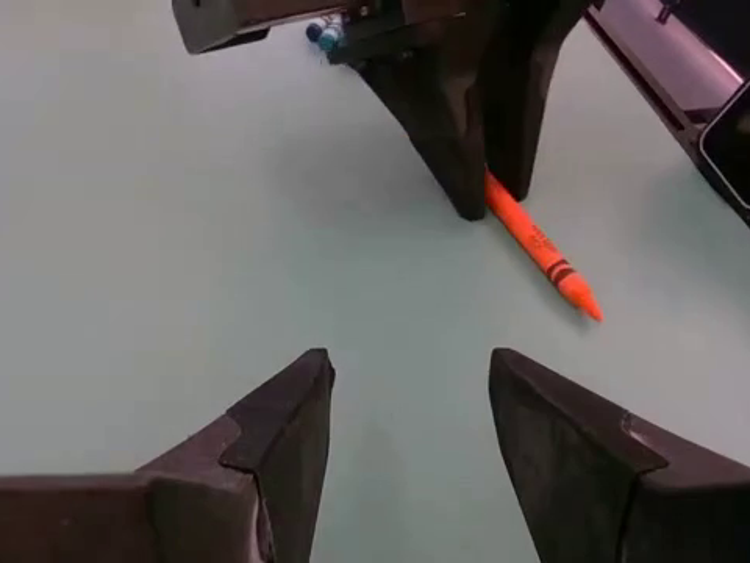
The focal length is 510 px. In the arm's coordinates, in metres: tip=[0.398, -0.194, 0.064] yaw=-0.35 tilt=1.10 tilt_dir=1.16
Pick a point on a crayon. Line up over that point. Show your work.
Crayon: pixel (544, 257)
Spot straight below the gripper: (385, 454)
Offset right in the image ≈ 0.060 m
Offset up in the image ≈ 0.073 m
Image right, in the arm's axes = (cos(yaw), sin(yaw)) = (cos(-0.35), sin(-0.35)) = (0.939, -0.343)
Image up, in the arm's axes = (-sin(yaw), cos(yaw)) = (0.343, 0.939)
Move = offset right × image right + offset up × image up = 0.060 × (0.939, -0.343) + 0.073 × (0.343, 0.939) = (0.081, 0.048) m
Target = tip + move = (0.398, -0.194) + (0.081, 0.048) = (0.479, -0.146) m
Length of the move = √(0.081² + 0.048²) = 0.094 m
Lined up before the move (within 0.02 m)? 0.094 ≥ 0.02, so no
